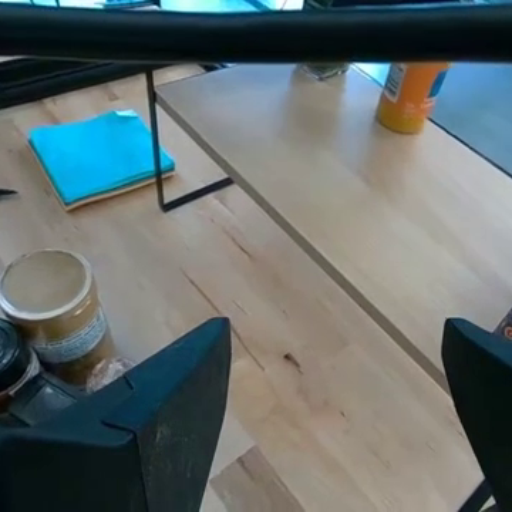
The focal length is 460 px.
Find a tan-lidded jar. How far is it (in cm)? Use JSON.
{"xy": [49, 300], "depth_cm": 29.5}
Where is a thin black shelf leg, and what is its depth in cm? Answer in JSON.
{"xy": [212, 187], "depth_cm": 54.3}
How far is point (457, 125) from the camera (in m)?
2.22
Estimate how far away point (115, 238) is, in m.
0.47
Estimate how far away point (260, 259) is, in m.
0.48
